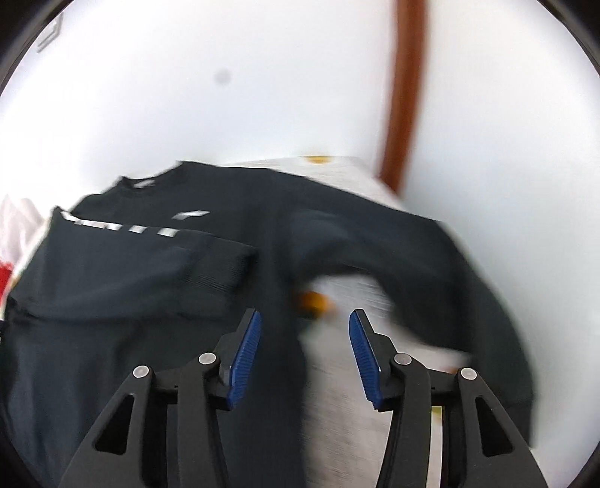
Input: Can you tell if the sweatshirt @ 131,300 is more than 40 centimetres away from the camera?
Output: no
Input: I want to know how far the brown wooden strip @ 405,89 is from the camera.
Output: Looks like 36.5 centimetres.
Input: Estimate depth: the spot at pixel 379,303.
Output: The spot at pixel 379,303 sits about 22.7 centimetres away.
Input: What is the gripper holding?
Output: Nothing; it's open
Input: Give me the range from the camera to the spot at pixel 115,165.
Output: Estimated at 37.5 centimetres.
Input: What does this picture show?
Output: It shows an open gripper with blue fingertips in front of a dark long-sleeved top laid out on a light surface.
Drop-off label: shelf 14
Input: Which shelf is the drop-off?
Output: Shelf 14
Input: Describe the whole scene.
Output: A dark, long-sleeved garment is spread out on a pale surface, with one sleeve folded across its front and the other stretched out to the right. White walls and a reddish-brown vertical strip are behind it. Two black gripper fingers with blue tips reach in from the bottom.
